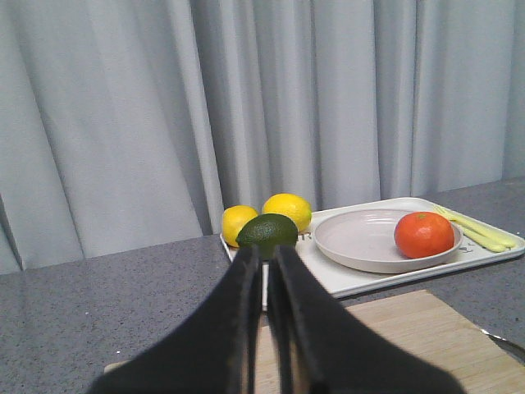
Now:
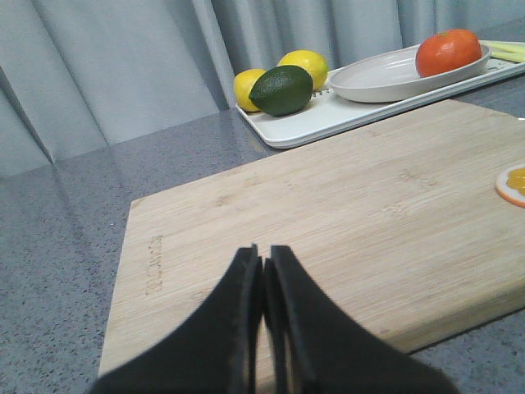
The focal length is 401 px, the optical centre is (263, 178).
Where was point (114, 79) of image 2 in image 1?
[105, 195]
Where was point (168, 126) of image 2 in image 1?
[149, 245]
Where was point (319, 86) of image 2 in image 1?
[302, 230]
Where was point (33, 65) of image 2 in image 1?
[27, 175]
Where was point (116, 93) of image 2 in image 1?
[104, 208]
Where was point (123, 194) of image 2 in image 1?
[93, 339]
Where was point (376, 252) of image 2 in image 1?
out of view
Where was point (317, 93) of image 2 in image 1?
[300, 237]
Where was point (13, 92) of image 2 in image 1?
[0, 197]
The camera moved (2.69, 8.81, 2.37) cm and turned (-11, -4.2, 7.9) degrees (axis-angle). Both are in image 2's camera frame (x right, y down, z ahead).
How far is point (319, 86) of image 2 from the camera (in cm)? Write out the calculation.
Same point in image 1: (302, 230)
Lens distortion: small
With the camera's turn undone = (302, 230) rotated by (11, 4.2, -7.9) degrees = (333, 145)
Disparity in y = 145 − 86 = 59 px
Pixels from centre = 145 − 178 = -33 px
Depth = (focal length × move down − pixels from centre × move ahead) ÷ disparity = (401 × 8.81 − (-33) × 2.37) ÷ 59 = (3532.81 − (-78.21)) ÷ 59 = 3611.02 ÷ 59 = 61.2 cm
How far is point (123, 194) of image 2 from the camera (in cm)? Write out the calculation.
Same point in image 1: (93, 339)
Lens distortion: small
With the camera's turn undone = (93, 339) rotated by (11, 4.2, -7.9) degrees = (152, 270)
Disparity in y = 270 − 194 = 76 px
Pixels from centre = 270 − 178 = 92 px
Depth = (focal length × move down − pixels from centre × move ahead) ÷ disparity = (401 × 8.81 − 92 × 2.37) ÷ 76 = (3532.81 − 218.04) ÷ 76 = 3314.77 ÷ 76 = 43.6 cm
